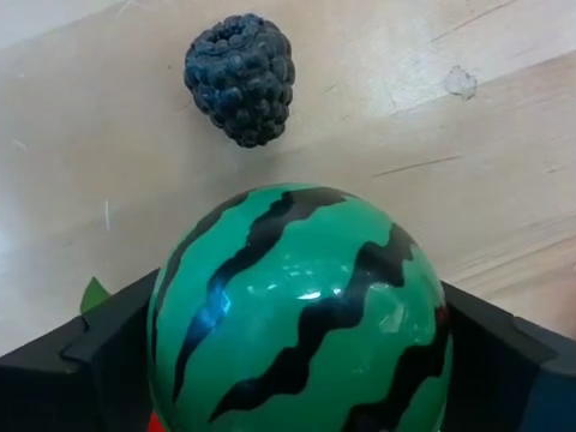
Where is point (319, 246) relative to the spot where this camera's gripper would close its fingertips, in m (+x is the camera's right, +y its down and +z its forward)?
(0.004, -0.015, -0.042)

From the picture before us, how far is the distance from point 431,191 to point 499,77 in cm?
3.4

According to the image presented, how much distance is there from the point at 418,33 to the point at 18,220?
112mm

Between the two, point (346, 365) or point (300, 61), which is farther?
point (300, 61)

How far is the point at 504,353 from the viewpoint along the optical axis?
69 mm

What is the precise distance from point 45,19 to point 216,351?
0.264ft

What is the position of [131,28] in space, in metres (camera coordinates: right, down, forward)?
(-0.036, -0.043, 0.086)

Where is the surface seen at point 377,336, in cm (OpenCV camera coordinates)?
(1.5, 2.0, 6.5)

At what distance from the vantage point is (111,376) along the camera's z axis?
0.065 metres

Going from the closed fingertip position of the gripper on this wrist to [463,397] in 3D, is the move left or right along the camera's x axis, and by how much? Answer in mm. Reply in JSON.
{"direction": "right", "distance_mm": 34}

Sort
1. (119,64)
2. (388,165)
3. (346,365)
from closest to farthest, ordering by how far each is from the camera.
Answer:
(346,365), (119,64), (388,165)

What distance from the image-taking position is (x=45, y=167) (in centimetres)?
9.2

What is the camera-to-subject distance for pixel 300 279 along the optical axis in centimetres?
6.5

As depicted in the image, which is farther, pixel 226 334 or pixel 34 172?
pixel 34 172

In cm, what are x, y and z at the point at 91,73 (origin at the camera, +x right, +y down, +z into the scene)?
(-4.6, -3.3, 8.7)

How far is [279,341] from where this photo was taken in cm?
6.3

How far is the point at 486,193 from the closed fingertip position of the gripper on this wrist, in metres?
0.063

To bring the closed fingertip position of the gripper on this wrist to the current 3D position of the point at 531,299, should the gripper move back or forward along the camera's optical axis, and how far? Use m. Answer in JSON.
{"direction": "forward", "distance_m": 0.025}

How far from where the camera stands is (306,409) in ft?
0.208

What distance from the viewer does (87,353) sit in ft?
0.191

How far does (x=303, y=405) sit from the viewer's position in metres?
0.063

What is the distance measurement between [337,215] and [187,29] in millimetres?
56

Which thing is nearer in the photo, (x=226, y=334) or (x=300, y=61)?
(x=226, y=334)

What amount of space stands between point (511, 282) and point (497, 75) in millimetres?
66

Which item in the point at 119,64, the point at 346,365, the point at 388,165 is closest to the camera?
the point at 346,365

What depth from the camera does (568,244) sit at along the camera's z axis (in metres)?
0.130

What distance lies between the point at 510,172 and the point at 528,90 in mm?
22
